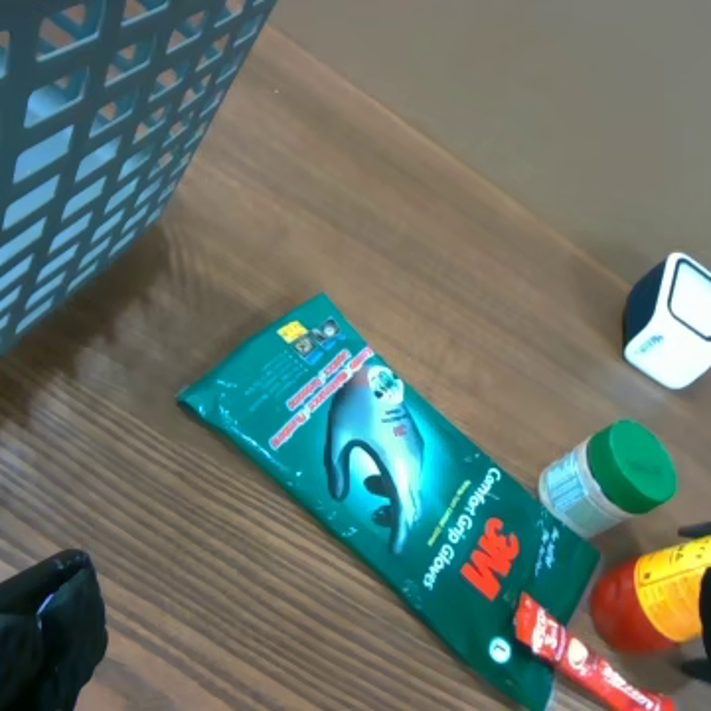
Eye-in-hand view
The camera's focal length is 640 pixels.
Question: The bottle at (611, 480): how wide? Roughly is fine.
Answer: 6 cm

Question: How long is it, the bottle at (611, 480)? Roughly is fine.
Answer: 9 cm

